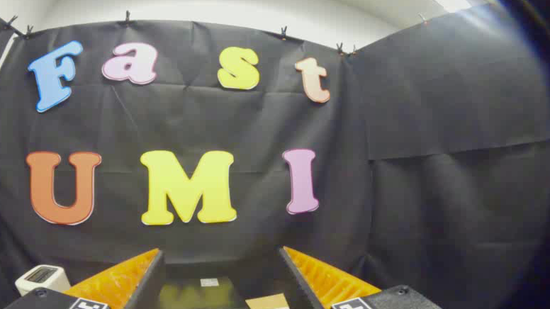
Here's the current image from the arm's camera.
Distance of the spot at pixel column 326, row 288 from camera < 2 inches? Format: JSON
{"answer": false}
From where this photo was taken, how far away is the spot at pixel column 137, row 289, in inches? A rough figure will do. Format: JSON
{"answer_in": 3}
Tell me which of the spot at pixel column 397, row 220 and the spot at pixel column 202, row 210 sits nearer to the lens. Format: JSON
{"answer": "spot at pixel column 202, row 210"}
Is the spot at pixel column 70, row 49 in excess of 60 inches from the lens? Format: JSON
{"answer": false}
